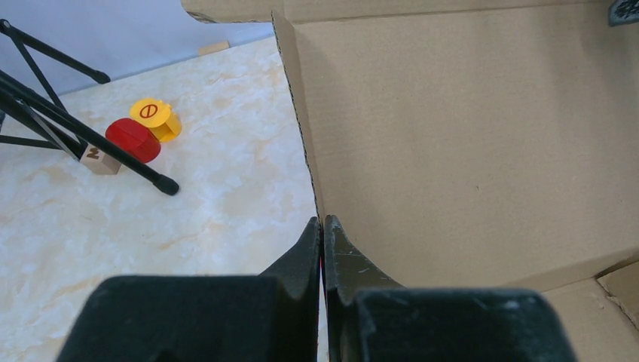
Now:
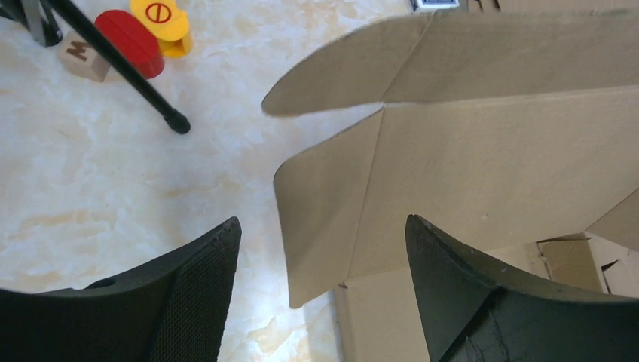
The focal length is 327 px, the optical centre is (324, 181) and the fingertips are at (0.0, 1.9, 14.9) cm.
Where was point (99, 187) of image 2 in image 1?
[109, 253]
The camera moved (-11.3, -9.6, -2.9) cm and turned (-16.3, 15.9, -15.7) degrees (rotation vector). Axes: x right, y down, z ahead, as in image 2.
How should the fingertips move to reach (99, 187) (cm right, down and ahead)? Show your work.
Same point in image 1: (109, 253)
Lens distortion: small
Without the rotation = (109, 253) rotated by (16.3, -15.9, 15.7) degrees = (-58, 73)
Parallax in x = -58 - 99 = -157 px
Pixels from centre = -58 - 324 = -382 px
Depth = (focal length × move right - pixels from centre × move ahead) / parallax = (327 × (-11.3) - (-382) × (-2.9)) / (-157) = (-3695.1 - 1107.8) / (-157) = -4802.9 / (-157) = 30.6 cm
Right of the camera ≈ -21.4 cm
Down from the camera ≈ 0.6 cm
From the fingertips = (right, down, depth) - fingertips = (-21.4, 0.6, 30.6) - (0.0, 1.9, 14.9) = (-21.4, -1.3, 15.7) cm
Would the fingertips close on that exact spot? no
